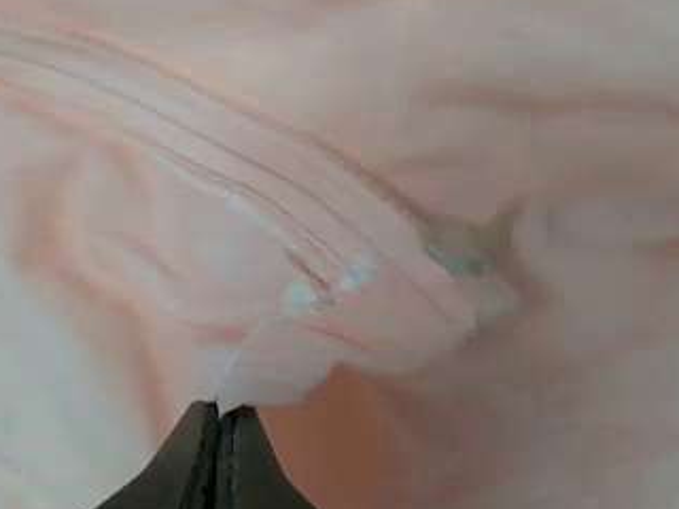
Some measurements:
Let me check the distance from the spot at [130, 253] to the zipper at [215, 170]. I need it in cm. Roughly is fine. 3
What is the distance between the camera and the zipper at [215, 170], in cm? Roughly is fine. 18
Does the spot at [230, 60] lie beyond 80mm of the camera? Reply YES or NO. YES
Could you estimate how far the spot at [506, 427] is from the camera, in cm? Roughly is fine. 19
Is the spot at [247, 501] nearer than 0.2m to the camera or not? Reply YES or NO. YES
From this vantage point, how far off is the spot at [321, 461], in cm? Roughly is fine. 20
